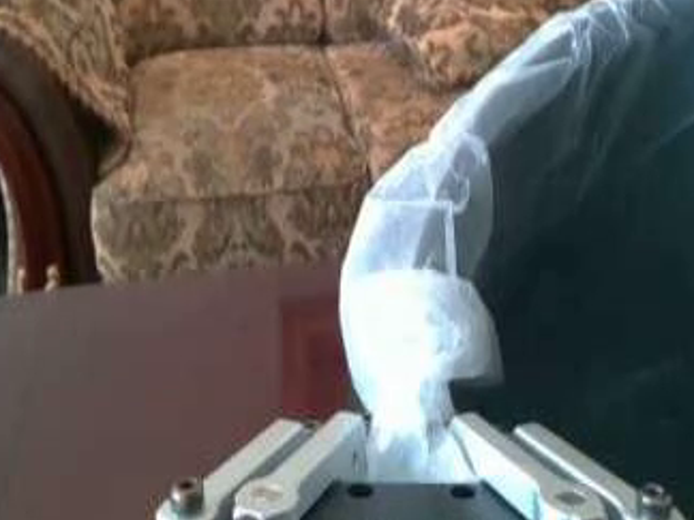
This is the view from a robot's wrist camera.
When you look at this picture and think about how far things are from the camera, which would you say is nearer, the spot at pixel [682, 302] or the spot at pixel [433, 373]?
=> The spot at pixel [433, 373].
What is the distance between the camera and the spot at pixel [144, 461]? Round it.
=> 0.72 m.
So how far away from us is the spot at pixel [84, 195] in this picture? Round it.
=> 1.33 m.
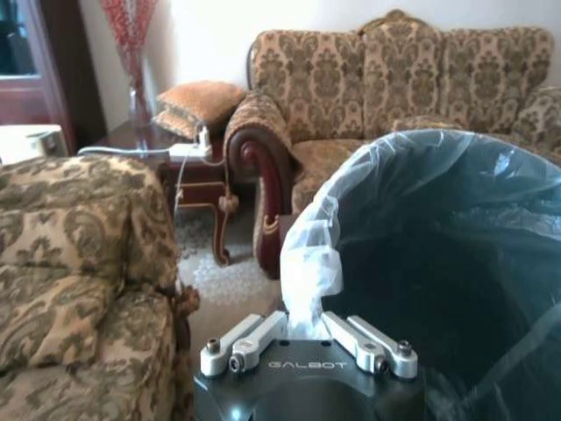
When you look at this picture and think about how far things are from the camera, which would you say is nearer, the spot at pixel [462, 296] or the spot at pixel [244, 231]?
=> The spot at pixel [462, 296].
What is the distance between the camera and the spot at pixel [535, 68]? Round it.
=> 1.95 m.
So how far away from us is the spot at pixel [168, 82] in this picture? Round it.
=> 2.15 m.
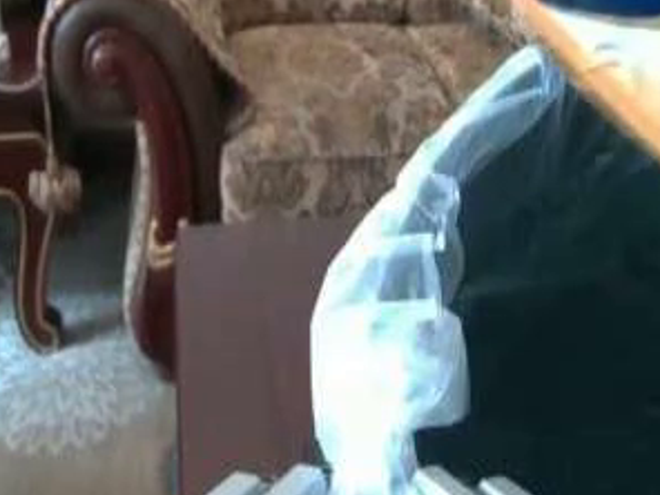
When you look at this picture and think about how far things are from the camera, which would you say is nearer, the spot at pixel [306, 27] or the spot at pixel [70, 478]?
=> The spot at pixel [70, 478].
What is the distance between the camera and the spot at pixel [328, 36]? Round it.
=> 1.86 m.
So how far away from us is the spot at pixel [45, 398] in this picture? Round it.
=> 1.55 m.
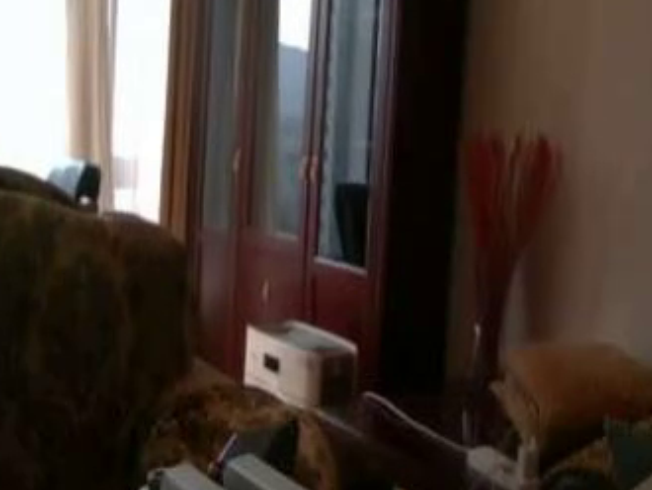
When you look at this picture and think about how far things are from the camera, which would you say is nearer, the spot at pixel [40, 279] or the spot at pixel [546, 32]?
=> The spot at pixel [40, 279].
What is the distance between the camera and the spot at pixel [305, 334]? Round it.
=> 2.53 m.
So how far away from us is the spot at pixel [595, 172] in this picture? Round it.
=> 2.26 m.
